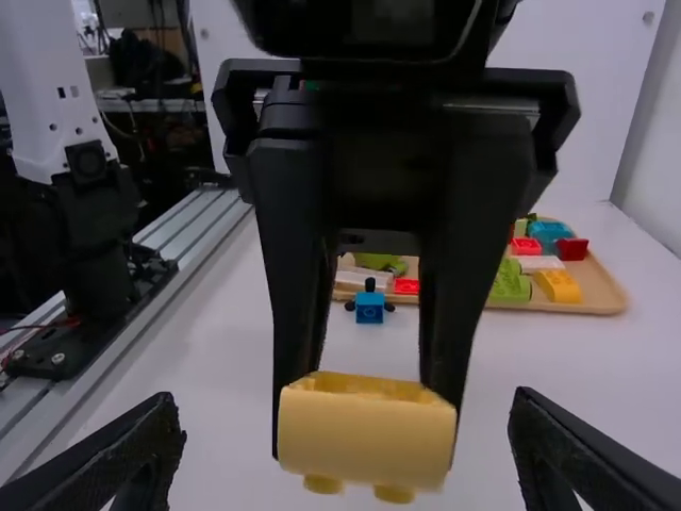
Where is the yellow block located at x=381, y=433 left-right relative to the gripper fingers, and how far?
right: 0.6 centimeters
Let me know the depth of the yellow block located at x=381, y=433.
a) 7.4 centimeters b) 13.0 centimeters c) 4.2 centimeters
a
